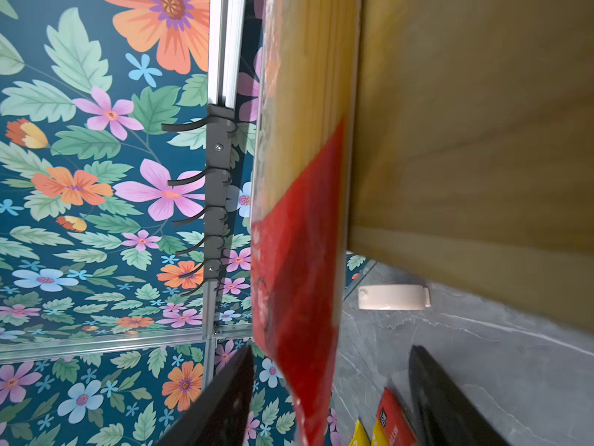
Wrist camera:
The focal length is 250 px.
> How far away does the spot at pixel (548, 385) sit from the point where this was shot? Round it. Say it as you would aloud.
Twenty-seven centimetres
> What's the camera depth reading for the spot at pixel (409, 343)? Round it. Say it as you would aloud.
Fifty centimetres
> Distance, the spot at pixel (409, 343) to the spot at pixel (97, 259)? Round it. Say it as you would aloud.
Sixty-four centimetres
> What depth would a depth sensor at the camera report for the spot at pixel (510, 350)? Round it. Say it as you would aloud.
Thirty-one centimetres
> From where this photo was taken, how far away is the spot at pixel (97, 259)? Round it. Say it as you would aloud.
Fifty-three centimetres
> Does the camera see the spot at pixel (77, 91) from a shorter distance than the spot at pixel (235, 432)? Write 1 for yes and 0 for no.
0
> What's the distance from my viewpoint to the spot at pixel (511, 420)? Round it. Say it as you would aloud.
Thirty-one centimetres
